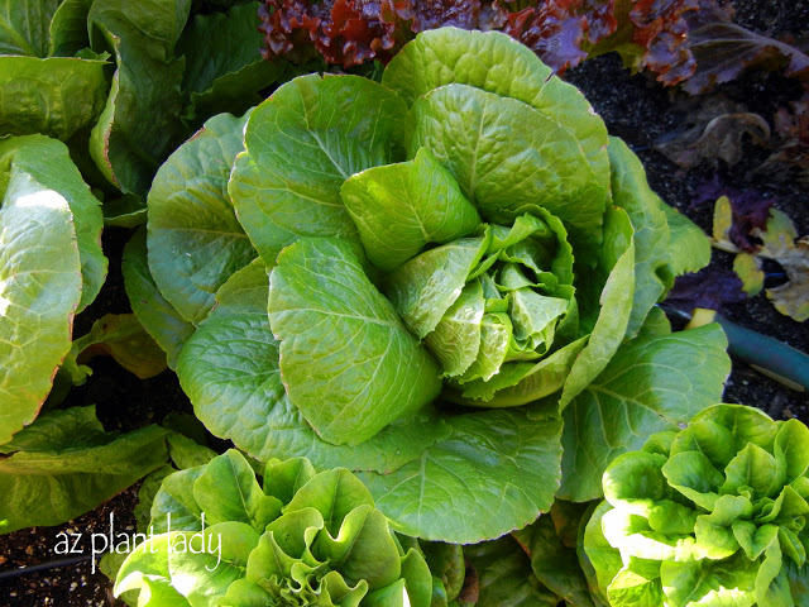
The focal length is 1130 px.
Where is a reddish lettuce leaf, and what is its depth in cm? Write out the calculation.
Position in the image: (705, 290)
Edges: (666, 297), (742, 285)
Size in pixels = sqrt((742 - 666)^2 + (297 - 285)^2) = 77 px
Real size ≈ 5.0 cm
Distance = focal length * real size / size in pixels = 1130 * 5.0 / 77 = 73.4 cm
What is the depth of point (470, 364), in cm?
54.3
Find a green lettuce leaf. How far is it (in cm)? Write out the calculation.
Position in the image: (261, 393)
Edges: (195, 335), (392, 469)
Size in pixels = sqrt((392 - 195)^2 + (469 - 335)^2) = 238 px
Real size ≈ 11.8 cm
Distance = focal length * real size / size in pixels = 1130 * 11.8 / 238 = 56.0 cm
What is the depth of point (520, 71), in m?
0.542
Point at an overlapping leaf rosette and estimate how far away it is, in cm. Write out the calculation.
Position in the image: (427, 287)
Edges: (149, 211), (726, 363)
Size in pixels = sqrt((726 - 149)^2 + (363 - 211)^2) = 597 px
Real size ≈ 29.5 cm
Distance = focal length * real size / size in pixels = 1130 * 29.5 / 597 = 55.8 cm
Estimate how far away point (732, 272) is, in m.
0.752
